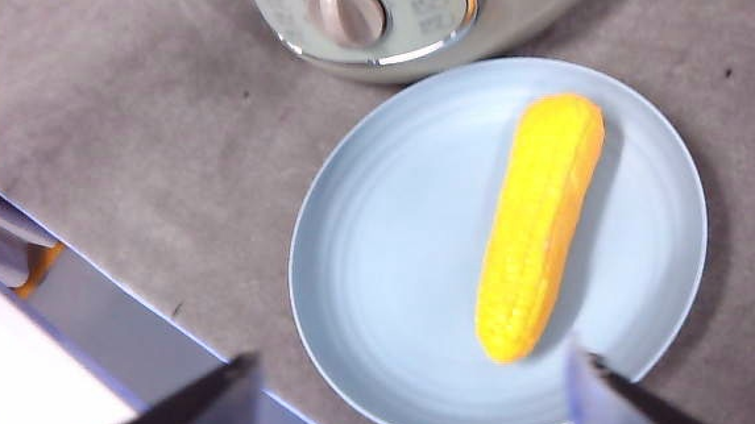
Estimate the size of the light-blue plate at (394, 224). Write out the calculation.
True size ≈ 19.5 cm
Edge pixels: (319, 368), (674, 131)
Apparent size = sqrt((674 - 319)^2 + (368 - 131)^2) = 427 px
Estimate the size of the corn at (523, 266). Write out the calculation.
True size ≈ 12.9 cm
Edge pixels: (498, 361), (571, 94)
Apparent size = sqrt((571 - 498)^2 + (361 - 94)^2) = 277 px
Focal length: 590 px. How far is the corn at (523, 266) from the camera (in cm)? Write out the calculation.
Distance from the camera = focal length * true size / apparent size = 590 * 12.9 / 277 = 27.5 cm
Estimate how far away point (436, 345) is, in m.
0.287
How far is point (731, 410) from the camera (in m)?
0.238
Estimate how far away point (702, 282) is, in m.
0.262
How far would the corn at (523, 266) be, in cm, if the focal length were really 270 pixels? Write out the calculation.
Distance from the camera = focal length * true size / apparent size = 270 * 12.9 / 277 = 12.6 cm
